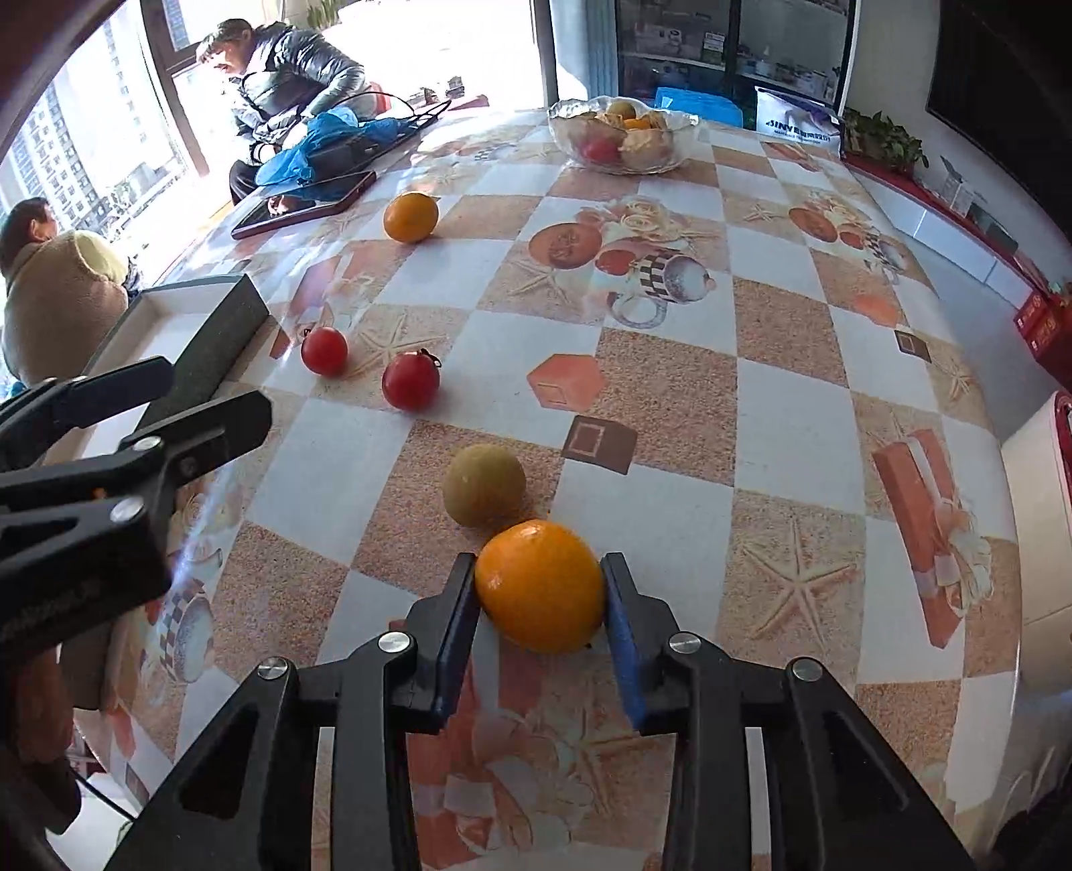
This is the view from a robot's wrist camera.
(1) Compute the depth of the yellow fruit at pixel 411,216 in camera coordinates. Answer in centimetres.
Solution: 20.9
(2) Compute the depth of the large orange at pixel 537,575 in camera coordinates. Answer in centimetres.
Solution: 10.0
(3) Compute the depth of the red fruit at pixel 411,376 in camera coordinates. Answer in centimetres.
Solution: 14.9
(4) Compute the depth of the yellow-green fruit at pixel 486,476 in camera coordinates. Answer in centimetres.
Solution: 12.7
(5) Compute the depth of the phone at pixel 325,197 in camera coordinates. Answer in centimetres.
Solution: 28.6
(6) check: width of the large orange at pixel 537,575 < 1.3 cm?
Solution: no
